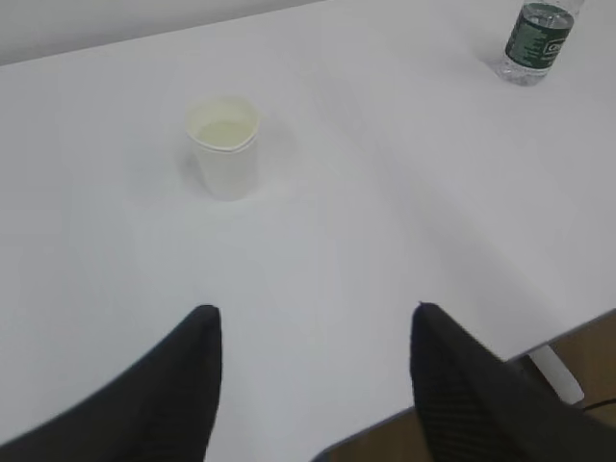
sensor-to-spot at [411, 149] distance ... 52.7 cm
the spot at [326, 131] depth from viewpoint ... 54.2 cm
Distance (the spot at [489, 220], the spot at [326, 131]) ... 20.1 cm
camera depth of the spot at [489, 220] ... 46.8 cm
depth order the spot at [248, 204] vs the spot at [276, 339] - farther ... the spot at [248, 204]
the spot at [40, 56] depth (from camera) ... 64.3 cm
